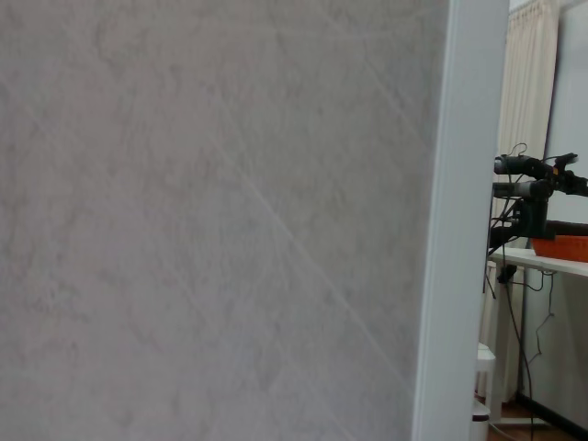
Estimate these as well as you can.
Find the depth of point (269, 265). Measure in cm. Reply in plain English.
Answer: It's roughly 50.0 cm from the lens.
Estimate the camera's range to point (321, 286). Measure in cm. Reply in plain English.
Answer: That's 51.2 cm.
Any idea how far point (231, 146) is from the grey wall panel at (210, 221) in cm? Reply in plain English.
Answer: The distance is about 6.8 cm.
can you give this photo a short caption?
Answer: marbled panel blocking a workspace view
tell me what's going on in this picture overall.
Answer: a greyish marbled panel with pale diagonal lines and a white edge fills most of the view. past it on the right there's a white table with black equipment, dangling cables and an orange container. a pale curtain hangs behind that.
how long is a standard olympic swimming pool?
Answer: an olympic swimming pool is 50 metres long.
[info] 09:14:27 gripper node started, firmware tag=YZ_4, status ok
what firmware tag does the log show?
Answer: the firmware tag in the log is YZ_4.
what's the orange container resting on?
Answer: a white table
In this photo, does point (335, 381) lie less than 66 cm from the point the shot was taken from?
Answer: Yes.
